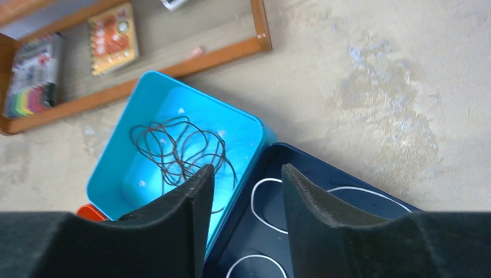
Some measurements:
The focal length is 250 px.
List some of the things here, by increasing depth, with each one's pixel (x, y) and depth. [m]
- dark blue plastic bin: [242, 234]; 0.299 m
- red plastic object: [88, 212]; 0.310 m
- black cable: [175, 169]; 0.342 m
- light blue plastic bin: [123, 180]; 0.366 m
- orange card pack: [114, 45]; 0.382 m
- colored marker set: [32, 90]; 0.416 m
- wooden tray: [80, 92]; 0.426 m

